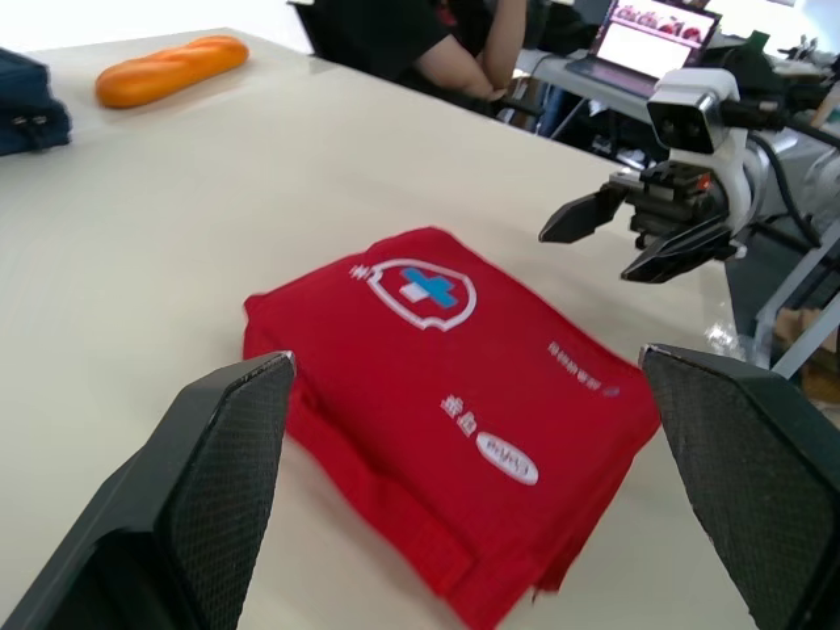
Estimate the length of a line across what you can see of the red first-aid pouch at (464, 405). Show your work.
Real span ≈ 18.2 cm
Edges: (330, 264), (588, 535)
Span in the image = sqrt((588 - 330)^2 + (535 - 264)^2) = 374 px
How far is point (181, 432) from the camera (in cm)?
6.7
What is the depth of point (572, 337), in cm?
29.1
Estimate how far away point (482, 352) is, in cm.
26.3
